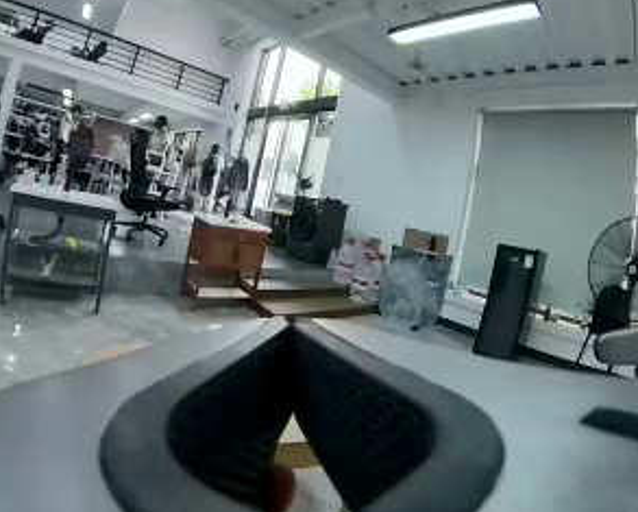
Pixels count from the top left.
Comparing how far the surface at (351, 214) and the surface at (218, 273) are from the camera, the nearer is the surface at (218, 273).
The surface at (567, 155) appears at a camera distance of three hundred five centimetres.
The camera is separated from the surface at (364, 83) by three hundred sixty-nine centimetres.
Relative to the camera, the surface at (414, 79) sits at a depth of three hundred ninety-one centimetres.
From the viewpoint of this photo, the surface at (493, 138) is three hundred fifty-nine centimetres away.
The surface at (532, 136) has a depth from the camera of three hundred twenty-eight centimetres.
